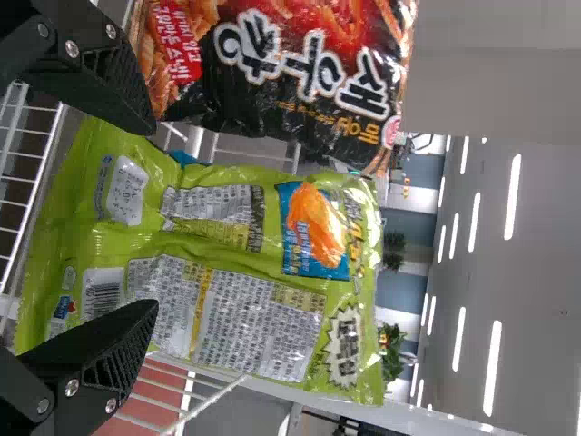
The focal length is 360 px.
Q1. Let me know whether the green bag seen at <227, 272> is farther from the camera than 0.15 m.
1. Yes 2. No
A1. 1.

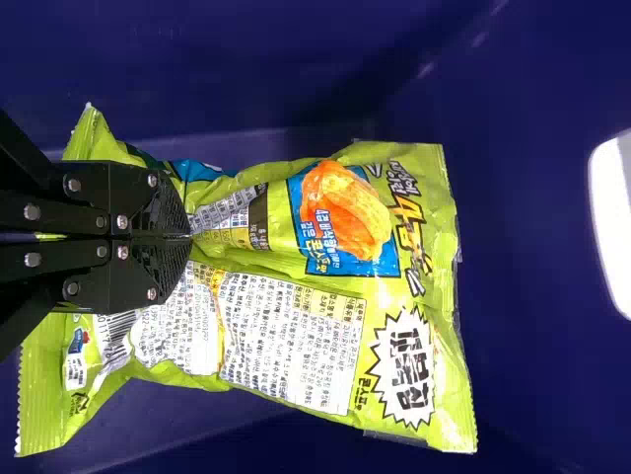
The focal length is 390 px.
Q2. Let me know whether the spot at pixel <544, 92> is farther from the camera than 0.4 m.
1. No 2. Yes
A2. 1.

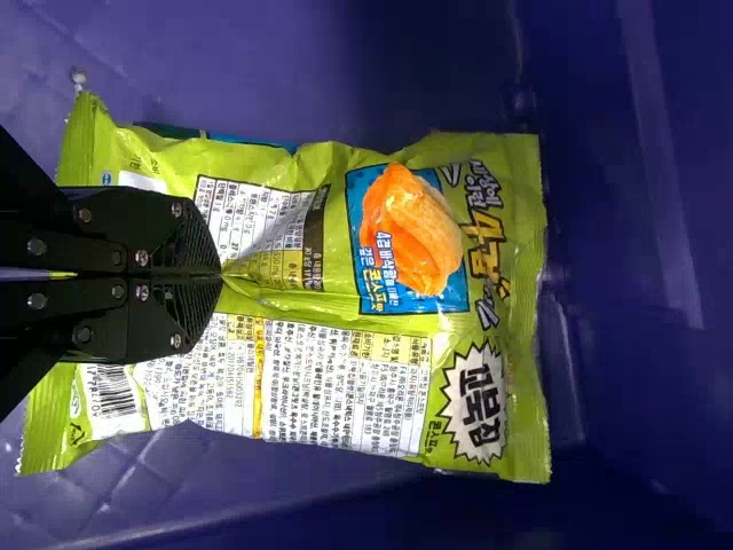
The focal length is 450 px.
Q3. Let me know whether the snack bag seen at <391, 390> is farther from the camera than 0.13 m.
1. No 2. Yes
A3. 2.

